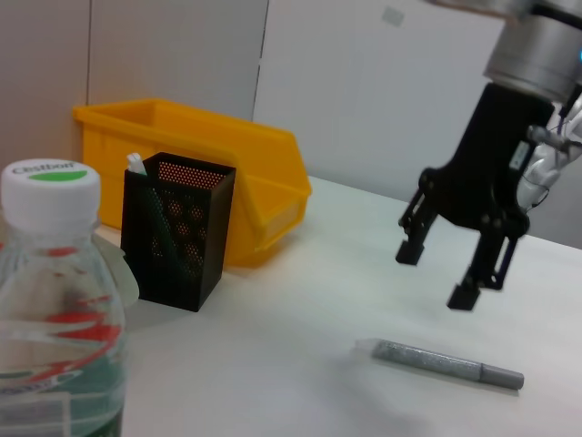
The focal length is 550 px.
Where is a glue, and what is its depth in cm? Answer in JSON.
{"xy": [445, 365], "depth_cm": 43.6}
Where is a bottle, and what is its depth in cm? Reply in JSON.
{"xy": [55, 299], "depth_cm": 19.4}
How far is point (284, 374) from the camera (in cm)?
40.3
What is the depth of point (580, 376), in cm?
47.2
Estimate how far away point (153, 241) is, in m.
0.45
